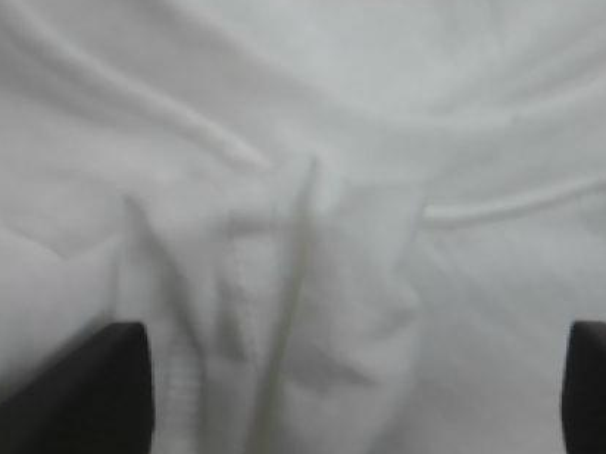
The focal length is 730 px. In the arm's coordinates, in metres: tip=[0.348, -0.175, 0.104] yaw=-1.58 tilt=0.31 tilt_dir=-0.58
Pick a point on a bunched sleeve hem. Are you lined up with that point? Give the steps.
Bunched sleeve hem: at (289, 265)
Where the gripper would land: (367, 373)
Offset right in the picture ≈ -0.012 m
Offset up in the picture ≈ 0.018 m
Picture right, in the arm's axes = (cos(yaw), sin(yaw)) = (cos(-1.58), sin(-1.58)) = (-0.009, -1.000)
Picture up, in the arm's axes = (-sin(yaw), cos(yaw)) = (1.000, -0.009)
Move = offset right * picture right + offset up * picture up = -0.012 * (-0.009, -1.000) + 0.018 * (1.000, -0.009) = (0.018, 0.012) m
Goal = tip + move = (0.348, -0.175) + (0.018, 0.012) = (0.366, -0.163) m
Length of the move = sqrt(0.018^2 + 0.012^2) = 0.022 m
Lined up (within 0.02 m)? 0.022 >= 0.02, so no
